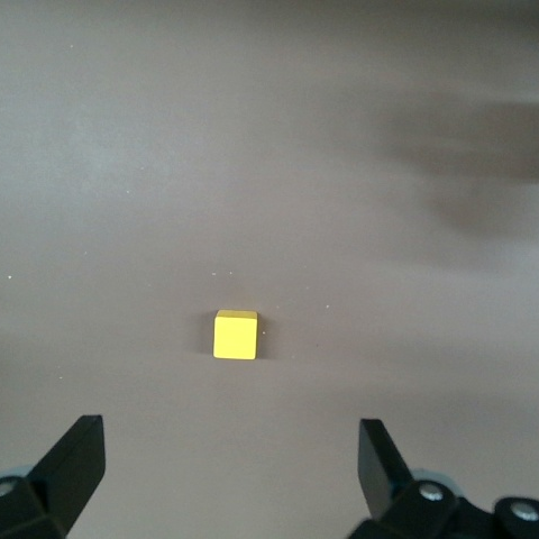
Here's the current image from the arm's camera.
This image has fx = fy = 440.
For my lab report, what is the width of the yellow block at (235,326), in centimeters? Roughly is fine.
around 5 centimeters
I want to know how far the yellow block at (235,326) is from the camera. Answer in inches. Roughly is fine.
around 20 inches
